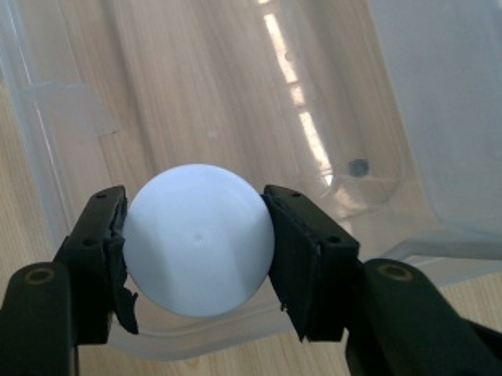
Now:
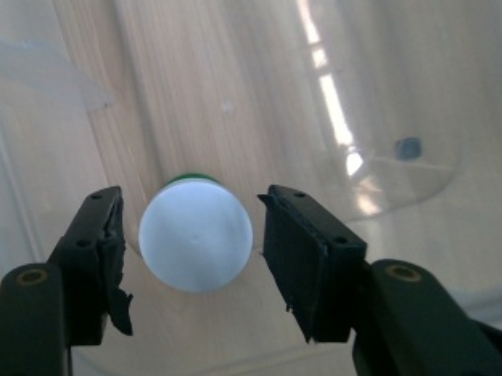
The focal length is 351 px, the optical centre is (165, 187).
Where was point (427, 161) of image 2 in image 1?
[374, 176]
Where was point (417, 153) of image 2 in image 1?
[366, 171]
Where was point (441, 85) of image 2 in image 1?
[381, 118]
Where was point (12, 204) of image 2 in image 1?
[31, 214]
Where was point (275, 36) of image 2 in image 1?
[251, 78]
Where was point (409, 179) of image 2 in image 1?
[361, 192]
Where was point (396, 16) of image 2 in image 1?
[344, 65]
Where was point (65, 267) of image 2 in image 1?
on the gripper
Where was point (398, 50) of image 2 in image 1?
[347, 90]
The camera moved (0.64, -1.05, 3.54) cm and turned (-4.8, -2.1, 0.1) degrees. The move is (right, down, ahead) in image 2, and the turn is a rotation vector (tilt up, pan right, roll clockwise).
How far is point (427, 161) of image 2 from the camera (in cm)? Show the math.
Same point in image 1: (374, 176)
Lens distortion: small
Without the rotation = (374, 176) rotated by (4.8, 2.1, -0.1) degrees = (393, 145)
Disparity in x = 393 − 427 = -34 px
Pixels from centre = 393 − 165 = 228 px
Depth = (focal length × move right − pixels from centre × move ahead) ÷ disparity = (351 × 0.64 − 228 × 3.54) ÷ (-34) = (224.64 − 807.12) ÷ (-34) = -582.48 ÷ (-34) = 17.1 cm
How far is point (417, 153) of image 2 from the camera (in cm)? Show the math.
Same point in image 1: (366, 171)
Lens distortion: small
Without the rotation = (366, 171) rotated by (4.8, 2.1, -0.1) degrees = (385, 140)
Disparity in x = 385 − 417 = -32 px
Pixels from centre = 385 − 165 = 220 px
Depth = (focal length × move right − pixels from centre × move ahead) ÷ disparity = (351 × 0.64 − 220 × 3.54) ÷ (-32) = (224.64 − 778.8) ÷ (-32) = -554.16 ÷ (-32) = 17.3 cm
